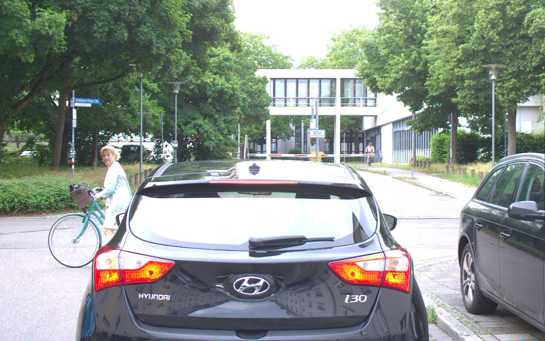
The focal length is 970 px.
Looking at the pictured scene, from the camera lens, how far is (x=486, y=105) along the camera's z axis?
51.7 meters

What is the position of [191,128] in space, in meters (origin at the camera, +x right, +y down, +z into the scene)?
(-4.58, -2.23, 56.22)

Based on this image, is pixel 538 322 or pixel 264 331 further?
pixel 538 322

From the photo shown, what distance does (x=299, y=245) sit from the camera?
5.04 metres

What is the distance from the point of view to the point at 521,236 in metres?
7.22

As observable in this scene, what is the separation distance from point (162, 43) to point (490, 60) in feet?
58.8

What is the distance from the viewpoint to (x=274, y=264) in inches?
178

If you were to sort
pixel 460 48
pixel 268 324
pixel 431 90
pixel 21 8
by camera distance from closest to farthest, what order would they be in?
pixel 268 324 < pixel 21 8 < pixel 460 48 < pixel 431 90

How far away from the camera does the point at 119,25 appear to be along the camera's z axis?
94.2 ft

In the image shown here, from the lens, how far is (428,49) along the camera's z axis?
47.8m

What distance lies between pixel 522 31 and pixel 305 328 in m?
39.7

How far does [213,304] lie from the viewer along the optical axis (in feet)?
14.7

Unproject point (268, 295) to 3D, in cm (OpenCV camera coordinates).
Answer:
(-1, 58, 444)

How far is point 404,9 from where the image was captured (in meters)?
48.7

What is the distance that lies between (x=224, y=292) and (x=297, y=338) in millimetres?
400

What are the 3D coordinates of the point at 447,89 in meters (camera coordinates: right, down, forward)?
(8.25, -3.59, 45.35)

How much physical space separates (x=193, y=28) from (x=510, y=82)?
17190mm

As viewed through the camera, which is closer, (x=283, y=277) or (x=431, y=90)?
(x=283, y=277)

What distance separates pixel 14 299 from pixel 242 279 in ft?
21.5

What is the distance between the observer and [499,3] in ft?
137

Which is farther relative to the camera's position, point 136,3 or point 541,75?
point 541,75

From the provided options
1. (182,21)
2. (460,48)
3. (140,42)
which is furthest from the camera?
(460,48)

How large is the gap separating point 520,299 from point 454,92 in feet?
128
